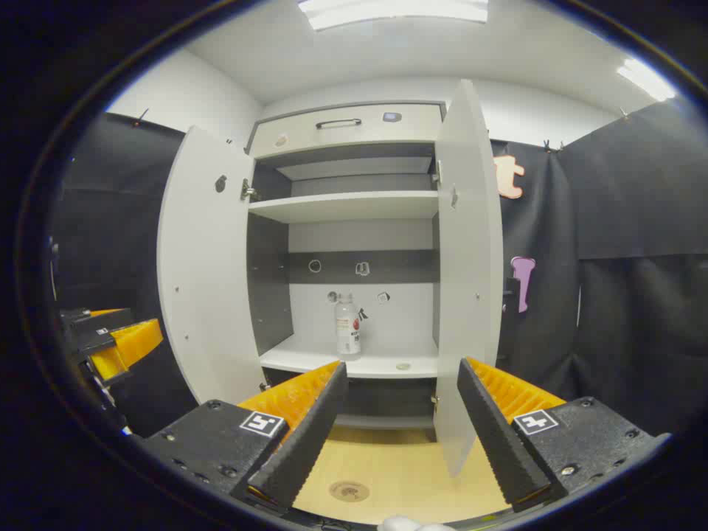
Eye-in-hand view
Question: point [456, 141] further from lens than point [217, 368]
(yes/no)
Answer: no

Question: How much deeper does point [231, 168] sit in the image than point [482, 326]? Round it.
Answer: 21 cm

Question: Tell me the distance between the camera and point [293, 403]. Round it.
Answer: 10 cm

